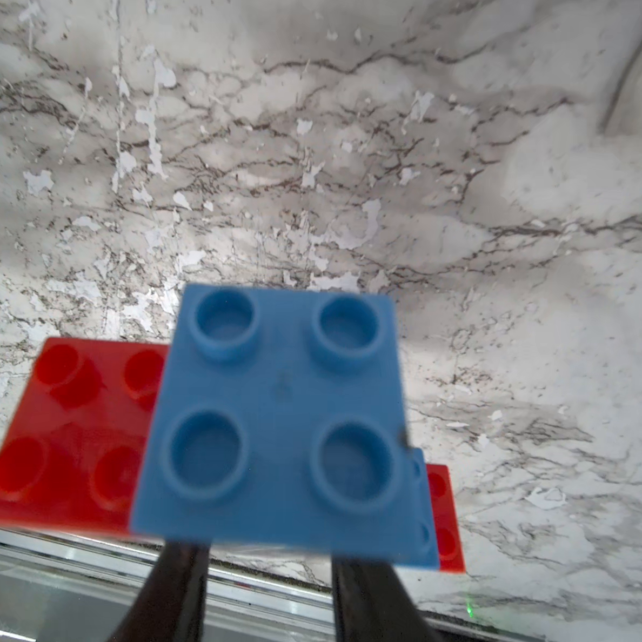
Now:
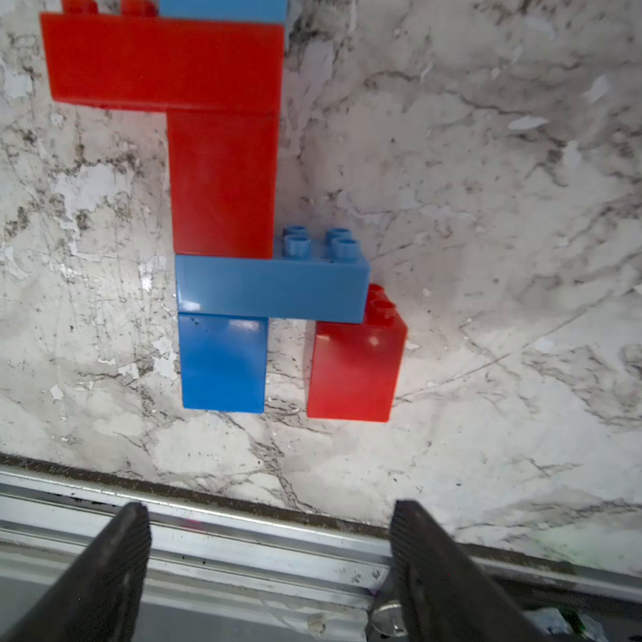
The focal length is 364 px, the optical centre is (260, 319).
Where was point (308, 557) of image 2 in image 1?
[320, 609]
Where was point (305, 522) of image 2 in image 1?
[319, 590]
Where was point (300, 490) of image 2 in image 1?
[317, 573]
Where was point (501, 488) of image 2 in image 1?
[446, 584]
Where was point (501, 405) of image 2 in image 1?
hidden
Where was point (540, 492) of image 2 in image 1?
[472, 588]
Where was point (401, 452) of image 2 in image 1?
hidden
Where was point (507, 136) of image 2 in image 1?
[445, 429]
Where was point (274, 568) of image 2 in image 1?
[297, 613]
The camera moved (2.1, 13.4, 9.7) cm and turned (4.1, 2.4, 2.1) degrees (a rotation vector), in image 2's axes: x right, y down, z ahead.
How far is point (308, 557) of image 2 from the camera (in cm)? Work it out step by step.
Same point in image 1: (320, 609)
Lens distortion: small, but non-square pixels can throw off triangulation
Depth by eye ≈ 21.5 cm
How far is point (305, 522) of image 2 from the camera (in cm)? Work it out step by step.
Same point in image 1: (319, 590)
Lens distortion: small, but non-square pixels can throw off triangulation
Depth by eye ≈ 20.9 cm
